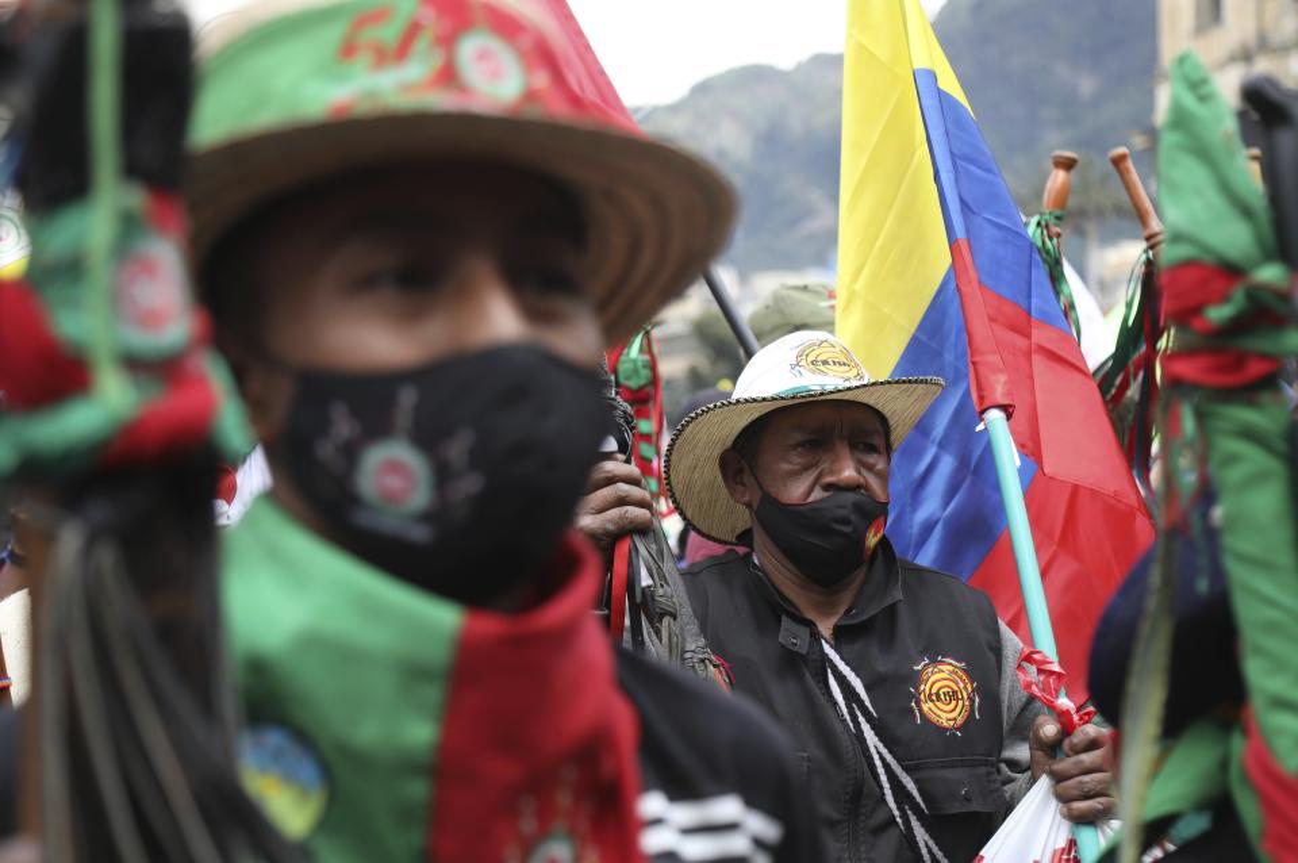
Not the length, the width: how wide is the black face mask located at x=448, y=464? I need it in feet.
0.5 feet.

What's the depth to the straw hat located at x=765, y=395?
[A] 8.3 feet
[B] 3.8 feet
A

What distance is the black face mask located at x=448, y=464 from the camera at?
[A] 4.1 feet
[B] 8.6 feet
A

